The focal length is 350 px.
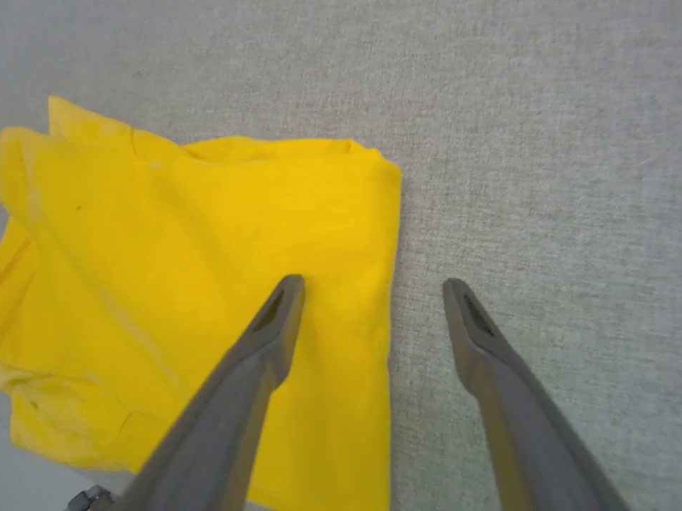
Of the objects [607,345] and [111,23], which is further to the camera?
[111,23]

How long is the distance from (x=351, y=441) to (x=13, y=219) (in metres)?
0.201

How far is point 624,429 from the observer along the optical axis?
0.322ft

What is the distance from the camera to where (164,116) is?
0.197 m

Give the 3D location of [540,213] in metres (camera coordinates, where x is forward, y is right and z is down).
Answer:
(0.116, 0.068, -0.014)

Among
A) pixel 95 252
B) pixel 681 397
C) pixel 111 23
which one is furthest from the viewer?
pixel 111 23

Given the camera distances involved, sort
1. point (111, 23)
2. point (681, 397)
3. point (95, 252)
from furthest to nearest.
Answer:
point (111, 23) > point (95, 252) > point (681, 397)

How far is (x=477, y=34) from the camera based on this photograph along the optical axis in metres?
0.138

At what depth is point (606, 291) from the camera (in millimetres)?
105

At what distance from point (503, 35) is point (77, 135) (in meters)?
0.206

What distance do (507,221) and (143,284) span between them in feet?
0.464

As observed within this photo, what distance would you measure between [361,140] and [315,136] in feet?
0.075

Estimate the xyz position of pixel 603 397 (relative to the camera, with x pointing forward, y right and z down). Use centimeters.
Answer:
(10.1, 8.0, 4.4)

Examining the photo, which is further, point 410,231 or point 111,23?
point 111,23

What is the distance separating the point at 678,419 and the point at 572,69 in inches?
4.71

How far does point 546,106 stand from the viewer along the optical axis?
12.1cm

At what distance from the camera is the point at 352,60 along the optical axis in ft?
0.517

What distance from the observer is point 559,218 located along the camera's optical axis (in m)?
0.113

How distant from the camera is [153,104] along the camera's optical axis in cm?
20.3

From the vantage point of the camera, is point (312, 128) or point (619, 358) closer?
point (619, 358)

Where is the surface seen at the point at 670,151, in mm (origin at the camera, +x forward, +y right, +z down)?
(104, 106, -34)

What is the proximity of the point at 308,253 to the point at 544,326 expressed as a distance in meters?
0.081

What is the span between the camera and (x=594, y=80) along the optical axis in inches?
4.60
